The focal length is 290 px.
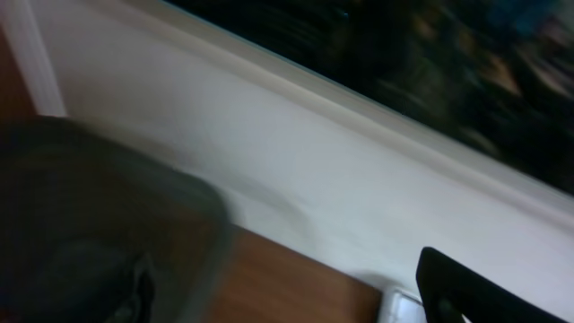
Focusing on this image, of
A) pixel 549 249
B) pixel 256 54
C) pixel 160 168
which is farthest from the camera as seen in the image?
pixel 549 249

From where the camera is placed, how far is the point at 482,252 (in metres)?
0.520

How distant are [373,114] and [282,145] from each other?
0.157 m

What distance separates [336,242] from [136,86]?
485mm

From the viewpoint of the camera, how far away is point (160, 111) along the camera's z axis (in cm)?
51.1

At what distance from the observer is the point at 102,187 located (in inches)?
16.66

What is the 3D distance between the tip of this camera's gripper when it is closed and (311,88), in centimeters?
34.2

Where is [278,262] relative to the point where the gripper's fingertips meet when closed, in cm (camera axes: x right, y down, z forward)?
(-2.0, 18.6, 54.3)

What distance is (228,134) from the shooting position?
0.503 meters

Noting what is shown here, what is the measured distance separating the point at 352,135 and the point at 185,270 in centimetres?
34.5

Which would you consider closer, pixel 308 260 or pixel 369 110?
pixel 369 110

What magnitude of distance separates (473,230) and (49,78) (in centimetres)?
80.0

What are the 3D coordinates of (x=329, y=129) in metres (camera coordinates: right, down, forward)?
(0.062, -0.049, 0.439)

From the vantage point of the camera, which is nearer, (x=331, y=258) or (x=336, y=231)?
(x=336, y=231)

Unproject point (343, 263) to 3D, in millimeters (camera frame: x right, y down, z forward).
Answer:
(127, 231, 663)

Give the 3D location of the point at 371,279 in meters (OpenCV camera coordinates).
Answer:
(0.194, 0.272, 0.672)

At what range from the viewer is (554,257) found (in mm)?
482

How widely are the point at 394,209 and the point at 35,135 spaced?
21.56 inches

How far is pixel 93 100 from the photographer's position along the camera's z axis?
21.13 inches

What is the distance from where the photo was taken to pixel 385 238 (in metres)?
0.569

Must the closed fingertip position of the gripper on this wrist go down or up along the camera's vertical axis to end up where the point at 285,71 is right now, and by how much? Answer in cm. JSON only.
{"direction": "up", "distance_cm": 16.1}

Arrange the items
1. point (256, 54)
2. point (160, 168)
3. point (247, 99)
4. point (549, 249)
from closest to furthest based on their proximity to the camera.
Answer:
point (160, 168) → point (256, 54) → point (247, 99) → point (549, 249)

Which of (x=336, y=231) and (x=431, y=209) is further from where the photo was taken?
(x=336, y=231)

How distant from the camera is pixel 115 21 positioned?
415 millimetres

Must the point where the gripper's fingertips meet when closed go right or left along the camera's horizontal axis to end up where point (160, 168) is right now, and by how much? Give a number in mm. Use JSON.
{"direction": "left", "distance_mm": 167}

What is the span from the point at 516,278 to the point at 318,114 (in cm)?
49.4

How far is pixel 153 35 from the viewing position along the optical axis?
0.415m
